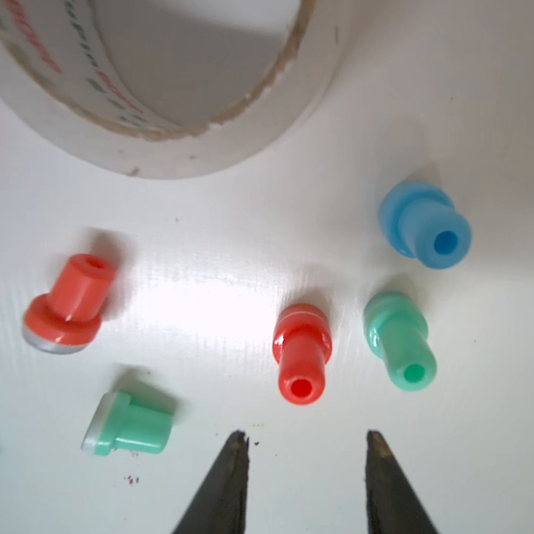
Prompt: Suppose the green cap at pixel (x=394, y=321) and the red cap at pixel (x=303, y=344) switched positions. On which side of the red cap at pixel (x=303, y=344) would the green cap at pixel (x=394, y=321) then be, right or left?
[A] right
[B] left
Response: B

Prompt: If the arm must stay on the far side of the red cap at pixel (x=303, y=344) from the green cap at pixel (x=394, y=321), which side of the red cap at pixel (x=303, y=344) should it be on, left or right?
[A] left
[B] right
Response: A

